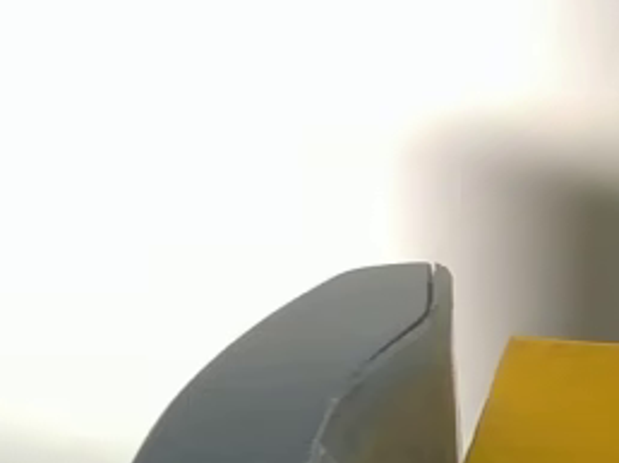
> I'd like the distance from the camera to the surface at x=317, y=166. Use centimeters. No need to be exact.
22 centimeters
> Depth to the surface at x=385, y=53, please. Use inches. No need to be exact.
8 inches
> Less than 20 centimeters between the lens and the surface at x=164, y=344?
no
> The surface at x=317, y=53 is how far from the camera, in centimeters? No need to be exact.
21 centimeters
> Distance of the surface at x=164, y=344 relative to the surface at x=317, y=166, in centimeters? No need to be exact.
7 centimeters
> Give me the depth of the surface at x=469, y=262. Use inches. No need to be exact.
9 inches
